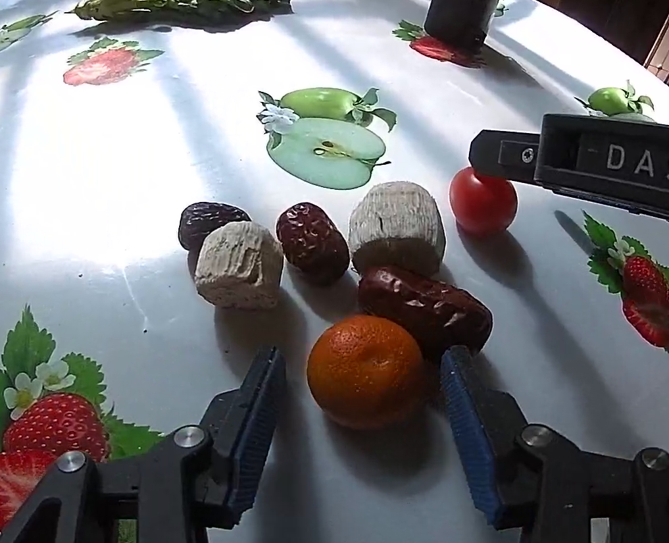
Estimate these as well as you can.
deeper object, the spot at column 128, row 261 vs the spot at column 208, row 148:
spot at column 208, row 148
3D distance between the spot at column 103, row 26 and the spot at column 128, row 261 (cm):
27.3
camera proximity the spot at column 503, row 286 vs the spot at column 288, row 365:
spot at column 288, row 365
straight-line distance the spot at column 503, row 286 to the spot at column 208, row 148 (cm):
14.8
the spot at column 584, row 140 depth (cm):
8.5
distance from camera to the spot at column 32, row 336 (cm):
12.1
